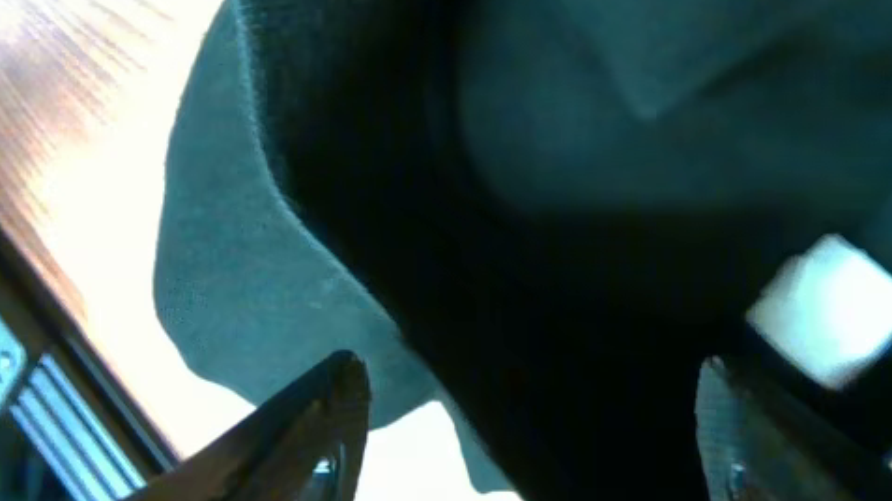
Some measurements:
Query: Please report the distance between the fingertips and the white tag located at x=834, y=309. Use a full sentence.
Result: From the fingertips, the distance to the white tag located at x=834, y=309 comes to 0.099 metres.
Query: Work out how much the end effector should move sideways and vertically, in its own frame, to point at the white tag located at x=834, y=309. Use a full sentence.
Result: The sideways and vertical offset from the gripper's axis to the white tag located at x=834, y=309 is 0.078 metres to the right and 0.027 metres down.
